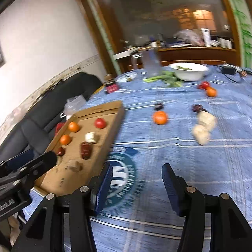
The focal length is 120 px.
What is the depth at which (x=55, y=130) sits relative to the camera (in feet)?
3.32

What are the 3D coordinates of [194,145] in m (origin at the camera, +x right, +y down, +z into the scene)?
(0.124, 0.034, 0.192)

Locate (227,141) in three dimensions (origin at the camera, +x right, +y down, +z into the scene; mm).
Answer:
(187, 26, 166)

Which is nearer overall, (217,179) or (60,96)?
(217,179)

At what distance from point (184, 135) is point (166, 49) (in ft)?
3.04

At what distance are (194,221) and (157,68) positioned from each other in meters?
0.54

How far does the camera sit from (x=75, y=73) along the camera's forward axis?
134.4 centimetres

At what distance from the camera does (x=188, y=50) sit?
2.384 ft

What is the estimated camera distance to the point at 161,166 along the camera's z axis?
188 mm

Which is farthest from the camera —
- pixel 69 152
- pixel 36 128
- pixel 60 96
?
pixel 60 96

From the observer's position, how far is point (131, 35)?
1.13 m

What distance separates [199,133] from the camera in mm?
184

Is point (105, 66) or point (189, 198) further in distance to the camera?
point (105, 66)

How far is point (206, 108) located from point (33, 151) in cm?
123.1

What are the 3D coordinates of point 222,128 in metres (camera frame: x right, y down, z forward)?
(0.198, 0.001, 0.193)

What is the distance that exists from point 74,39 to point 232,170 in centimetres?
189.3

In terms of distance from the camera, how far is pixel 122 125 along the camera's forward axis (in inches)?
12.52

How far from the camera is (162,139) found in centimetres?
23.1

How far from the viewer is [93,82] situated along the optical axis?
135.5 centimetres

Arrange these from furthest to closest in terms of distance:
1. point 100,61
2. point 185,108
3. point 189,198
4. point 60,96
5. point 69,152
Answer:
1. point 100,61
2. point 60,96
3. point 69,152
4. point 185,108
5. point 189,198

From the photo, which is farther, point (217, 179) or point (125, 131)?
point (125, 131)

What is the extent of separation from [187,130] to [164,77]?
31.1 centimetres

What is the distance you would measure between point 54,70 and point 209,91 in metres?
1.53
